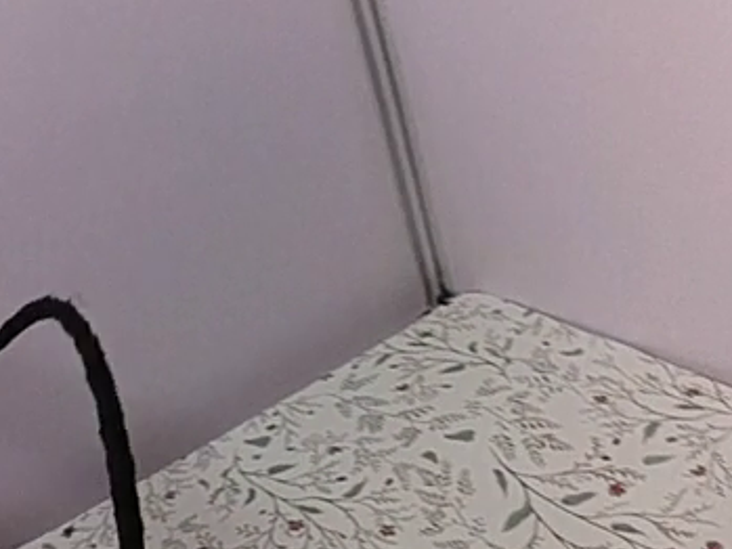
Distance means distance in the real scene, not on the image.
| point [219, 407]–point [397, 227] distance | 33.1 cm. |
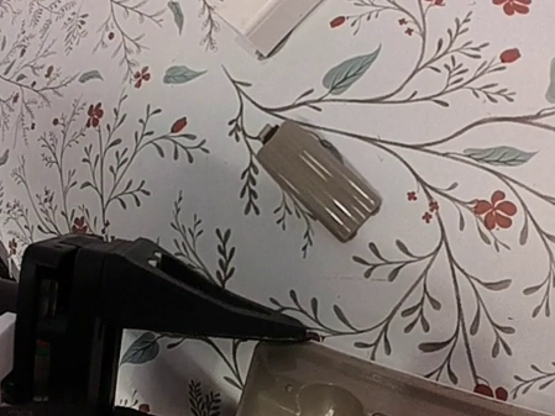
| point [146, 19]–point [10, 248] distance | 20.6 cm. |
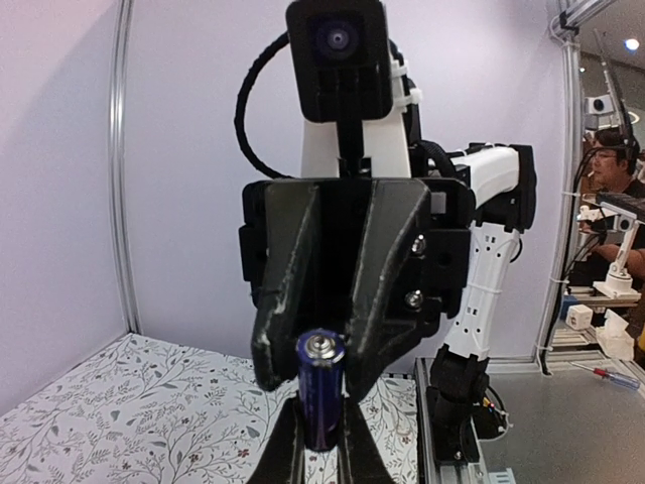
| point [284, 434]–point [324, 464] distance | 45.0 cm. |
